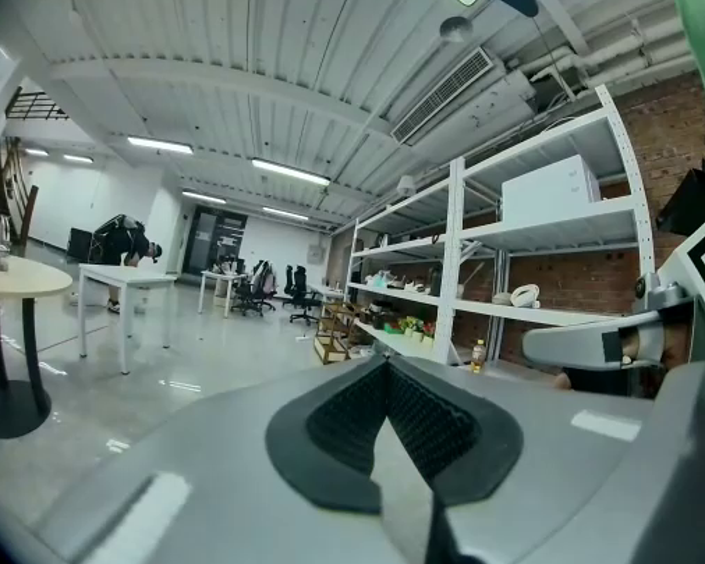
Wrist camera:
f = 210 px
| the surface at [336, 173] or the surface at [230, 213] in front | The surface at [336, 173] |
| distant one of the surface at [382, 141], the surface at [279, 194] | The surface at [279, 194] |
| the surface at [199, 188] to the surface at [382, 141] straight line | 4.91 m |
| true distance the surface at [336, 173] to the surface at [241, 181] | 2.58 m |
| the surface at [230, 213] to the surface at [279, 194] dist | 1.96 m |
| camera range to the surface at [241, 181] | 4.35 m |
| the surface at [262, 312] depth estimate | 4.73 m |
